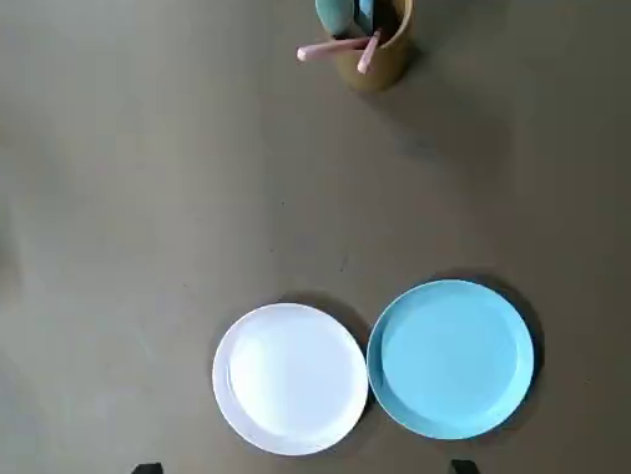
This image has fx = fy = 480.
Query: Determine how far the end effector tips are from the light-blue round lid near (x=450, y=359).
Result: approximately 0.419 m
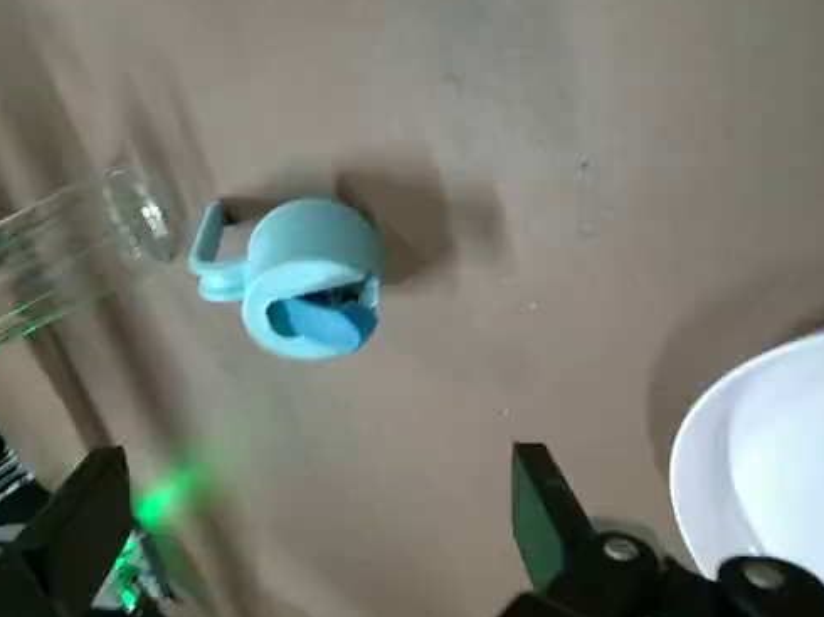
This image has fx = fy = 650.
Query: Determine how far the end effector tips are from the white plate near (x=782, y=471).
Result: approximately 0.177 m
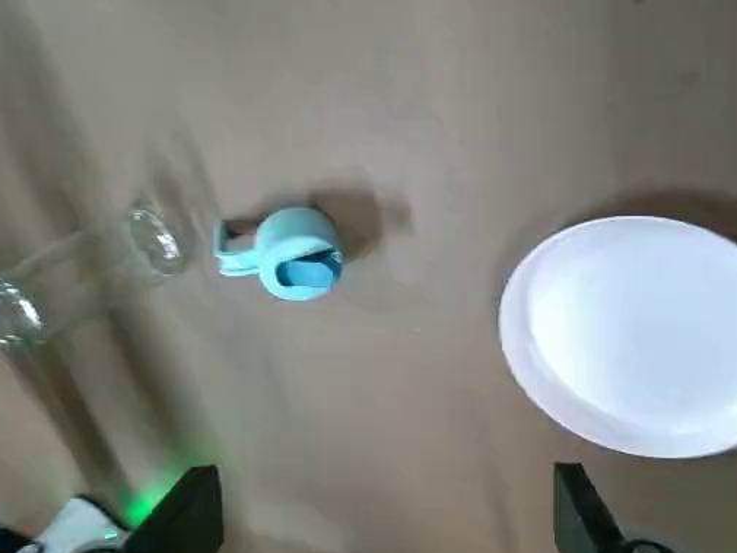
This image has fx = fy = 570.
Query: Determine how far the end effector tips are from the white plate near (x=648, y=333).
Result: approximately 0.270 m
